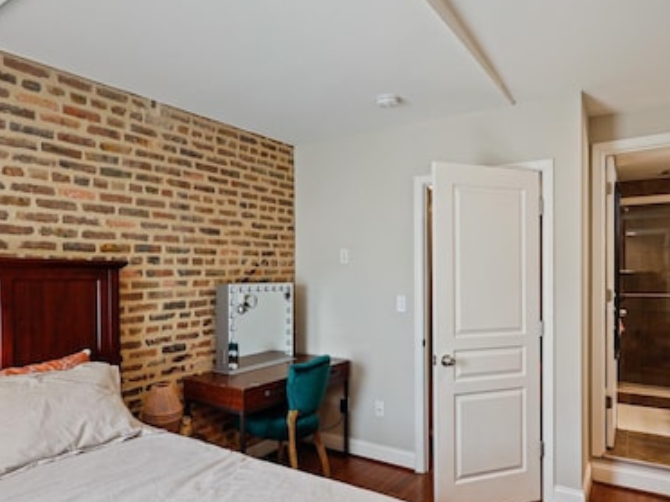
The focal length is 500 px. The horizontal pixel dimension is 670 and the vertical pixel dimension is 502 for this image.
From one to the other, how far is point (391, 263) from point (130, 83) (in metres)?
2.07

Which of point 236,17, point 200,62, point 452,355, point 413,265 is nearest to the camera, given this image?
point 236,17

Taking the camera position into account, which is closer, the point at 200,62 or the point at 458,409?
the point at 200,62

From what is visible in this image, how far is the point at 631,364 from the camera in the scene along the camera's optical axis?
19.2 ft

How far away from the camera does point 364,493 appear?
1.57 m

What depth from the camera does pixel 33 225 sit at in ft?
7.78

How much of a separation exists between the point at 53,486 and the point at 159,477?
1.10ft

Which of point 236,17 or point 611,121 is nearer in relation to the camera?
point 236,17

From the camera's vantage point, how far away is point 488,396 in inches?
117

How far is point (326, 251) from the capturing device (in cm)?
397

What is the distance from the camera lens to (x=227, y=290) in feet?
10.8

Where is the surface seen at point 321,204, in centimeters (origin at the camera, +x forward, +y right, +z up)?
(401, -12, 37)

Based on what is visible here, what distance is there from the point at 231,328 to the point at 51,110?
164cm

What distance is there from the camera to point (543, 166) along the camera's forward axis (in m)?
3.12

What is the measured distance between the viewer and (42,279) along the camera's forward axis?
229 centimetres

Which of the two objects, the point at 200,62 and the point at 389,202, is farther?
the point at 389,202

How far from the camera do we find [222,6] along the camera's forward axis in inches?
77.0

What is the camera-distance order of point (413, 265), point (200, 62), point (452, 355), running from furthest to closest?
1. point (413, 265)
2. point (452, 355)
3. point (200, 62)

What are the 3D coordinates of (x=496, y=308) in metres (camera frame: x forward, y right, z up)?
(3.01, 0.96, -0.35)

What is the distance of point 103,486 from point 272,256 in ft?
8.10

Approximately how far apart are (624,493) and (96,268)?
3483mm

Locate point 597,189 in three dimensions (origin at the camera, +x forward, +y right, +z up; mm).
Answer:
(3432, 1741, 400)

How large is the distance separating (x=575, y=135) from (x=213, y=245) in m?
2.35
